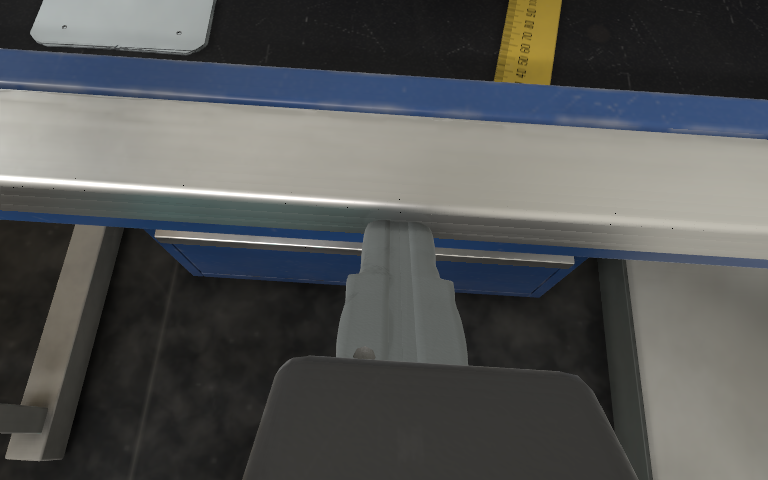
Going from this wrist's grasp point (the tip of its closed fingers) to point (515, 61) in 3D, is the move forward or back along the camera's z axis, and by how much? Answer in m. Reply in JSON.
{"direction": "forward", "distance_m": 0.146}

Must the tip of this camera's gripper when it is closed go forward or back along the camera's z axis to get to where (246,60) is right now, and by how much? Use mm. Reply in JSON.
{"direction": "forward", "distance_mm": 143}

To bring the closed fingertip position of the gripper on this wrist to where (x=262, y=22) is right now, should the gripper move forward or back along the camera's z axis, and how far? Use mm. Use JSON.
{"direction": "forward", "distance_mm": 155}

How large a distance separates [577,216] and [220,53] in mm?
249

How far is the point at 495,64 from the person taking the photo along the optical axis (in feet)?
1.04

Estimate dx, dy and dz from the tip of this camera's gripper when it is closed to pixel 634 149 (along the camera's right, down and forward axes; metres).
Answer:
(0.078, -0.031, -0.002)

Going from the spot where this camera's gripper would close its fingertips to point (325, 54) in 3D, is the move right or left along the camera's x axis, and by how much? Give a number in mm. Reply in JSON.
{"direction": "left", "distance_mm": 41}

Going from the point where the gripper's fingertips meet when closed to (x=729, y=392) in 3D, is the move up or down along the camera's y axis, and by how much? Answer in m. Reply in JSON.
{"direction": "down", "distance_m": 0.190}

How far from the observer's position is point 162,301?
97.0cm

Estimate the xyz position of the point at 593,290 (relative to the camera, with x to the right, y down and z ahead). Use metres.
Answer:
(0.416, 0.100, 1.005)

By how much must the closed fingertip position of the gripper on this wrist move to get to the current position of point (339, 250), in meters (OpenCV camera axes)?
(-0.066, 0.013, 0.537)

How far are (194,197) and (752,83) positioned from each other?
342mm

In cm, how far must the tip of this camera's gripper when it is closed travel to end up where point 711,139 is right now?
11.0

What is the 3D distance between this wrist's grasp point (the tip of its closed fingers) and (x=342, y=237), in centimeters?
11.0

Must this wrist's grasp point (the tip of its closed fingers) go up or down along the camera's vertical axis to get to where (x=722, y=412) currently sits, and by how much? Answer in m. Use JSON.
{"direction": "down", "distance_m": 0.219}

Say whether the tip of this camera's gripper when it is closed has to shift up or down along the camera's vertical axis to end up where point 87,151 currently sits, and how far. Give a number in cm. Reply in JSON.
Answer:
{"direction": "up", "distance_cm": 2.9}

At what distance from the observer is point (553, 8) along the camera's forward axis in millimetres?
331

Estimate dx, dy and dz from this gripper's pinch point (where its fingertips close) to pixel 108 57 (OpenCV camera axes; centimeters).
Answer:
(-9.7, -6.3, 0.2)

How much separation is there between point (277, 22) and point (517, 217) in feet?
0.78

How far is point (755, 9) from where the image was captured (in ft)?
1.12
